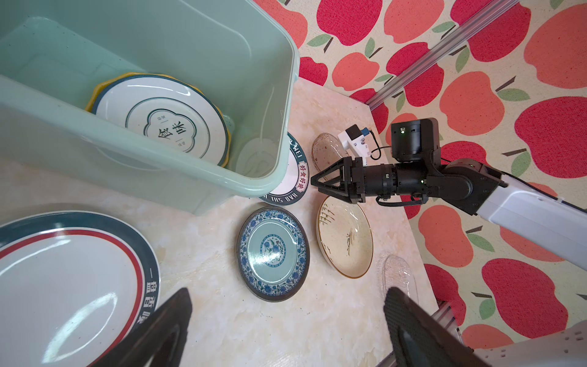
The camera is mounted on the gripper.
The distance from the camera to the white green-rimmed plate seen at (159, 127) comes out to 321 millimeters.
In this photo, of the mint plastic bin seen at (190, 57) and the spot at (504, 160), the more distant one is the spot at (504, 160).
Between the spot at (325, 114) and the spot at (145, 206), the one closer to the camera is the spot at (145, 206).
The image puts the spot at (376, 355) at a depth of 434 millimeters.
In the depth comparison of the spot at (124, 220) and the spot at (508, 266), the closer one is the spot at (124, 220).
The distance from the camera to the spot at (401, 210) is 706 millimeters.
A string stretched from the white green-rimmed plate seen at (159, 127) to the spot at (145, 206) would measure 116 millimeters.
